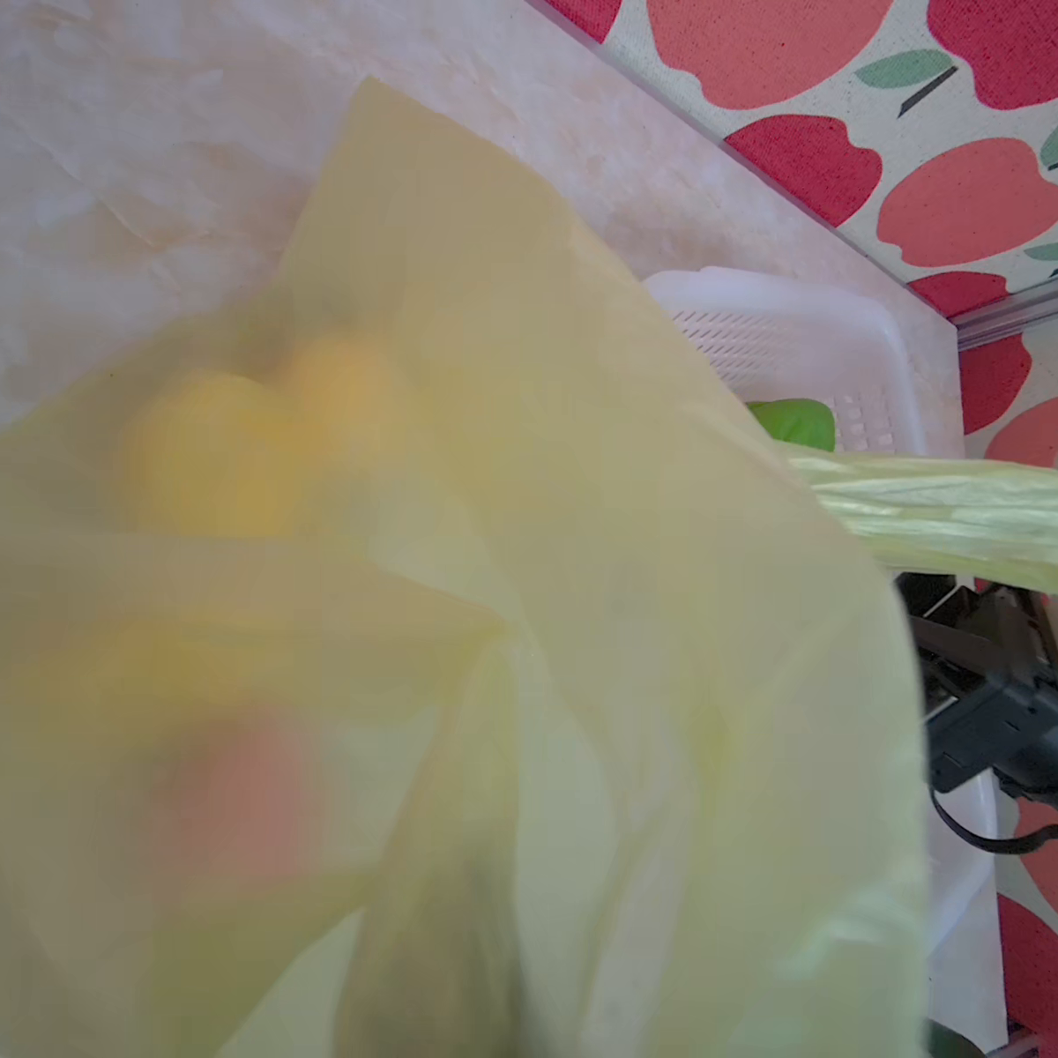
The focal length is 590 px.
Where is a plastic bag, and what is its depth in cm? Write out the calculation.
Position in the image: (1030, 526)
Edges: (977, 575), (1000, 461)
Span in the image = √((1000 − 977)² + (575 − 461)²) = 116 px
Actual span ≈ 4.0 cm
Depth = focal length × actual span ÷ span in the image = 590 × 4.0 ÷ 116 = 20.3 cm
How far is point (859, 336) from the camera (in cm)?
39.7
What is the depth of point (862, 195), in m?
0.589
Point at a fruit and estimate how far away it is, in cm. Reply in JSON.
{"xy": [977, 200], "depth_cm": 58.3}
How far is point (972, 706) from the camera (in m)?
0.228
